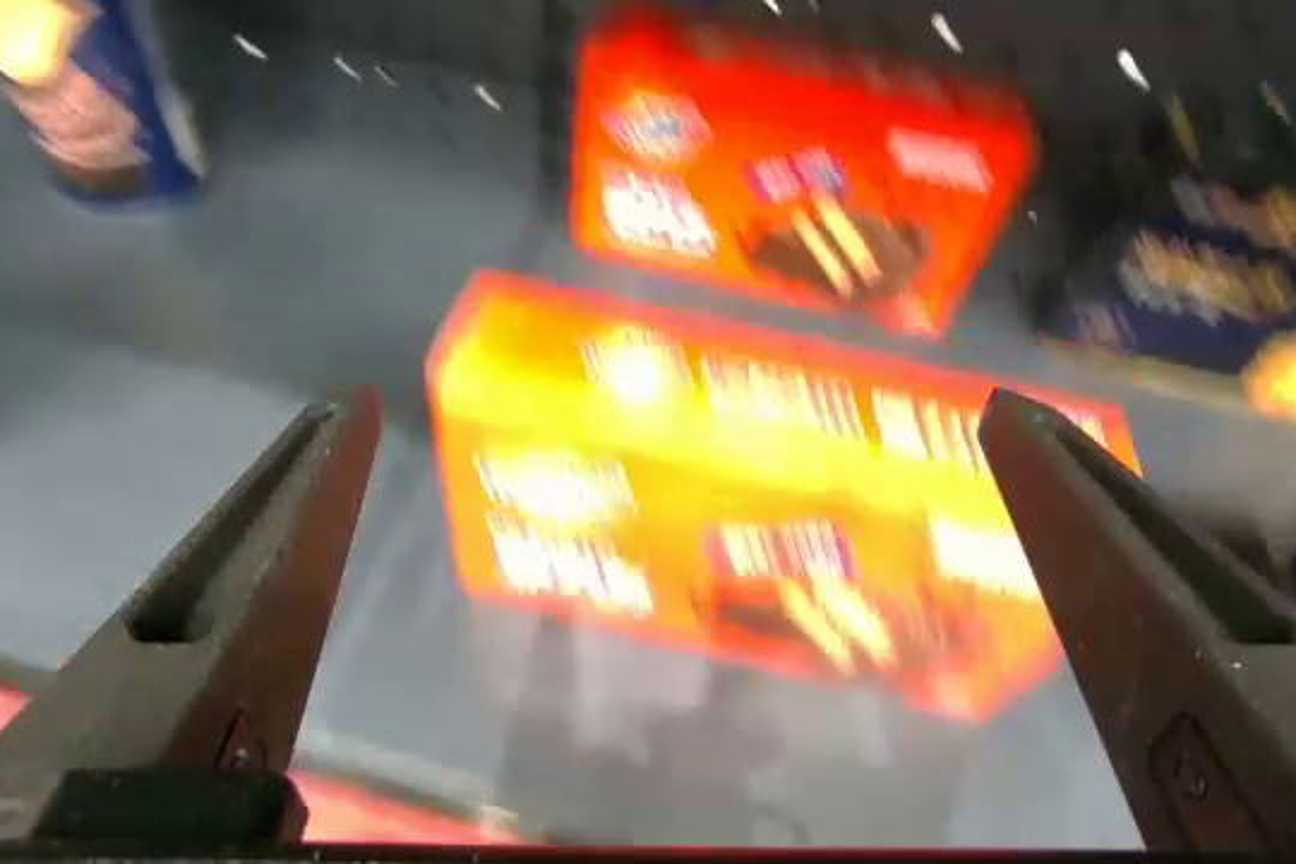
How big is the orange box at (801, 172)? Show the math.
Real size ≈ 18.4 cm
Opposite edges: (577, 117), (1004, 222)
Size in pixels = √((1004 - 577)² + (222 - 117)²) = 440 px
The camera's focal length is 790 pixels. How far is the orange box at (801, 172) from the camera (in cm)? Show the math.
Distance = focal length × real size / size in pixels = 790 × 18.4 / 440 = 33.0 cm
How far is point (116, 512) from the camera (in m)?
0.27
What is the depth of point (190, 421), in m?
0.30
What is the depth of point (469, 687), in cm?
24.5
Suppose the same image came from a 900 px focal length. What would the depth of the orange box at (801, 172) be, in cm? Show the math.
Distance = focal length × real size / size in pixels = 900 × 18.4 / 440 = 37.6 cm
